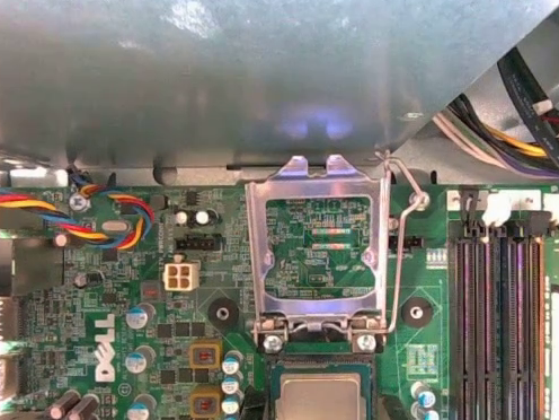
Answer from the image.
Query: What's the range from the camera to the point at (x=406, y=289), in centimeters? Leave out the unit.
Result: 17.2
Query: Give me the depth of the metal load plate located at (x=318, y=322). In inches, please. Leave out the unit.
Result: 6.6
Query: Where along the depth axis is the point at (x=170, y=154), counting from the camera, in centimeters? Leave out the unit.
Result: 15.8
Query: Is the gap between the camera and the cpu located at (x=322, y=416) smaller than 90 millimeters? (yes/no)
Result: No.
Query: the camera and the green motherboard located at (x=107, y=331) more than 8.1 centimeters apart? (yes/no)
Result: Yes.
